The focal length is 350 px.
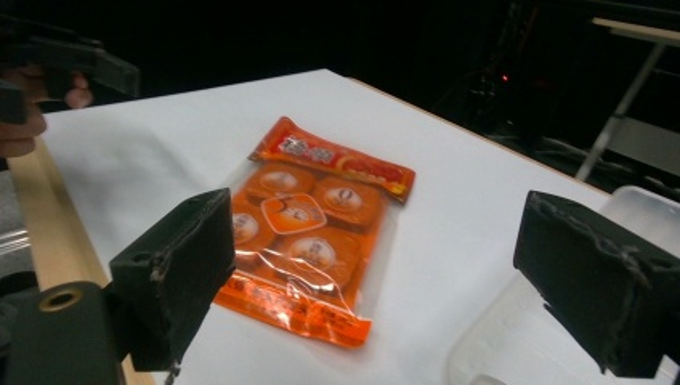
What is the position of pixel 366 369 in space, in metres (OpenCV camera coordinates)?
(0.018, 0.116, 0.228)

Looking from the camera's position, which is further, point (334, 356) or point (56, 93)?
point (56, 93)

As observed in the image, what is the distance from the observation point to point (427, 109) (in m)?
1.704

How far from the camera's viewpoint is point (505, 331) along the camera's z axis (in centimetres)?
25.9

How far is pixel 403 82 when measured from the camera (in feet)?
5.617

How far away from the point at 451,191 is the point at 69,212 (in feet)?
1.299

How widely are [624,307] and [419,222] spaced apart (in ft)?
0.964

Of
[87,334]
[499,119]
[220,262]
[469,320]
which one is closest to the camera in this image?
[87,334]

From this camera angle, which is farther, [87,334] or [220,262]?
[220,262]

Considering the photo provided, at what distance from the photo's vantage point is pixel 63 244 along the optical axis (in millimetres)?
293

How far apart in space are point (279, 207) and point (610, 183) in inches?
76.59

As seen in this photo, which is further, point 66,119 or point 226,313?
point 66,119

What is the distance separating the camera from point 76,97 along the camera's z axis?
0.997 feet

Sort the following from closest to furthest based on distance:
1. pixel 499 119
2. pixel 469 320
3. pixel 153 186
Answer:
1. pixel 469 320
2. pixel 153 186
3. pixel 499 119

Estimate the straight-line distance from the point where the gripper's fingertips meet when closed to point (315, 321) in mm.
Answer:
154

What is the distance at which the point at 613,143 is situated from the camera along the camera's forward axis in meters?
1.468

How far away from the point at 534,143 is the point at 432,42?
773 mm

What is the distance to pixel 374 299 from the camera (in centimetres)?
27.4

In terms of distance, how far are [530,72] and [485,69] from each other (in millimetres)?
392

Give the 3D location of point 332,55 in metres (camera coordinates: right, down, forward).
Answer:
(-0.027, -0.647, 1.627)

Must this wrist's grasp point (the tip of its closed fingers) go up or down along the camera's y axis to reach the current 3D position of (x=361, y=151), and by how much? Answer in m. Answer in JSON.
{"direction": "up", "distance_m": 0.064}

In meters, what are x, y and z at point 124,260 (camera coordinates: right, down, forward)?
(-0.038, 0.012, 0.061)

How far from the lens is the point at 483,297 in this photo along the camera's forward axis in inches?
11.24

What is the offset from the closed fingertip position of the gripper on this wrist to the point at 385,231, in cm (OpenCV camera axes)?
(3.7, 2.9, 22.8)

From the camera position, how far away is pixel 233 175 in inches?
15.43

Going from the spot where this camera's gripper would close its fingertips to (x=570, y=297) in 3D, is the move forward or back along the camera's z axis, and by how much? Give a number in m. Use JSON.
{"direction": "back", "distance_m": 0.033}

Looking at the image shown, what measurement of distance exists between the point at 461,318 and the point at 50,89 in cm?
39.5
